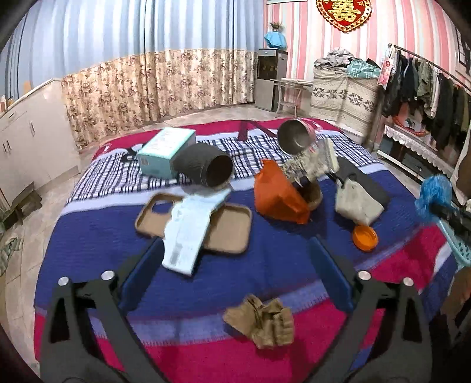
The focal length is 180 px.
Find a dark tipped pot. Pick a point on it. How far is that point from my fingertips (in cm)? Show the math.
Where the fingertips would meet: at (235, 234), depth ≈ 13.1 cm
Dark tipped pot: at (205, 168), depth ≈ 24.6 cm
Ahead = object depth - fingertip depth = 24.6 - 13.1 = 11.5 cm
Right of the fingertips ≈ -4.0 cm
Down from the fingertips ≈ -6.1 cm
Distance = √(ahead² + right² + down²) = √(11.5² + (-4.0)² + (-6.1)²) = 13.6 cm
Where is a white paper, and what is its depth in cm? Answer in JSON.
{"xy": [188, 232], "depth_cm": 19.9}
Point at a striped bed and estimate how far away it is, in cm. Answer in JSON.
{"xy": [96, 241], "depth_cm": 18.8}
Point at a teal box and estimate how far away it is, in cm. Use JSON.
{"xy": [166, 151], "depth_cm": 28.5}
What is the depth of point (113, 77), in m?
1.433
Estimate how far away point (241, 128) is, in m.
0.443
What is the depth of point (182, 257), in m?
0.180
